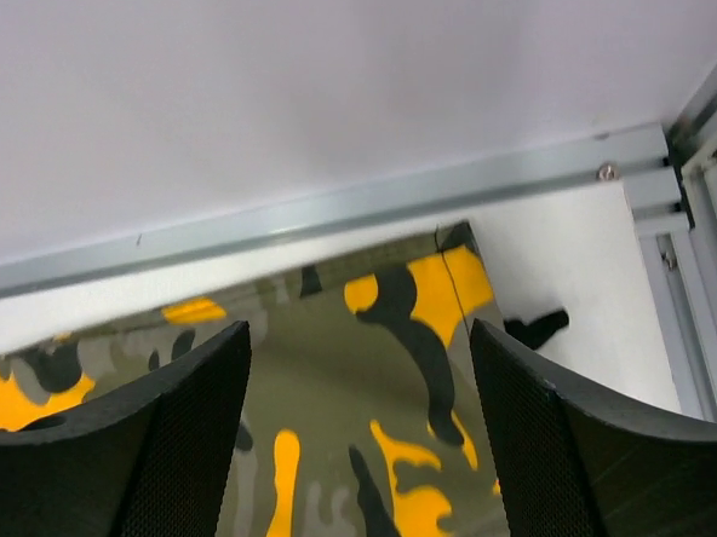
additional distance the surface at 614,253 beyond the surface at 167,396 - 178 millimeters
range to the surface at 666,67 - 234 millimeters
nearest to cam (the surface at 6,82|the surface at 294,358) - The surface at 6,82
